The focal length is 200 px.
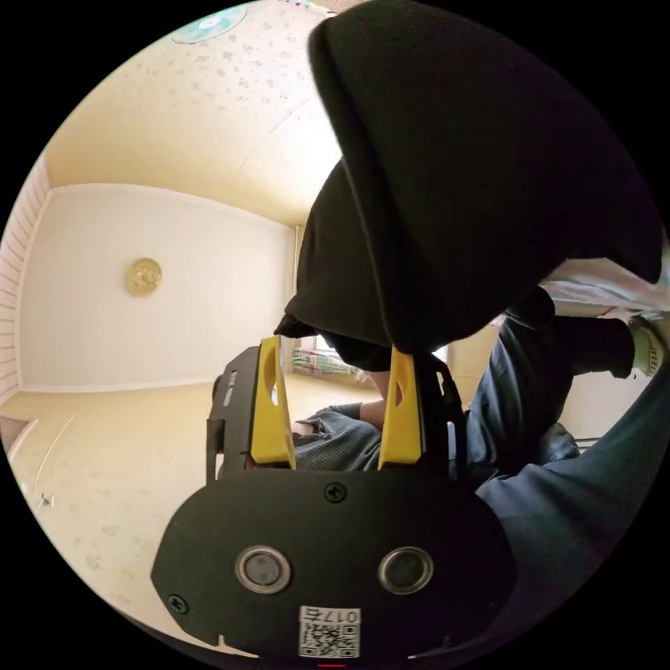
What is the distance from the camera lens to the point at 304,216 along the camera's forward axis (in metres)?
2.681
